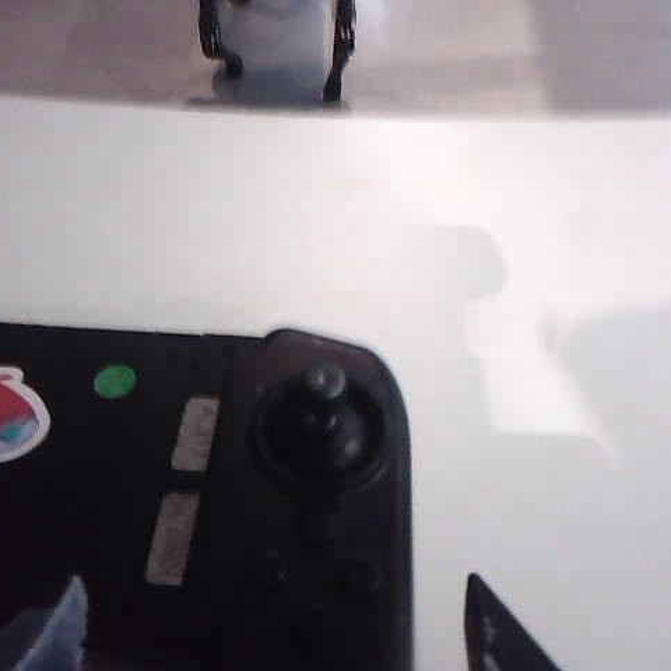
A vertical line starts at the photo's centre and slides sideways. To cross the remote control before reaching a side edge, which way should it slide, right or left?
Left

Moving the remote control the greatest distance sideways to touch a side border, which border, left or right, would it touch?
Right

